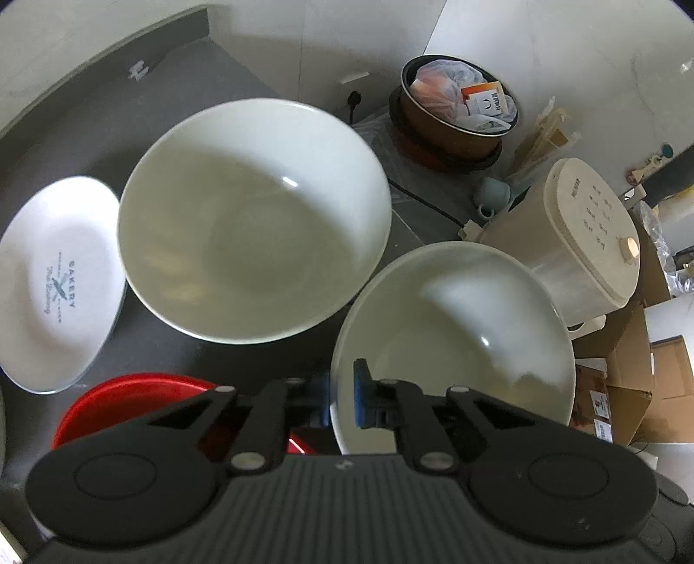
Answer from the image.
Q: From the camera, how far is point (597, 321)? Report lengths in inches. A rough figure will do.
A: It's about 17 inches away.
Q: At what distance from the camera does point (520, 289) appear? Report lengths in inches. A rough figure will do.
A: Roughly 7 inches.
Q: Tell which is farther away: point (134, 296) or the cream appliance. Answer "skip" if you can't see it.
A: The farther one is the cream appliance.
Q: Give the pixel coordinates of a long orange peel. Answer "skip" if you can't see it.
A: skip
Q: How much more remote from the camera is point (444, 201) than the red bowl @ (130, 404)? Report lengths in inches. A rough figure will do. Answer "skip" if you can't see it.
A: 17 inches.
Q: What's the depth to the larger white bowl @ (256, 221)? Report lengths in inches. A rough figure will do. Answer "skip" if you can't see it.
A: It's 9 inches away.
Q: Quick one: point (577, 236) or the brown pot, which is farther out from the camera? Answer "skip" if you can't see it.
A: It would be the brown pot.
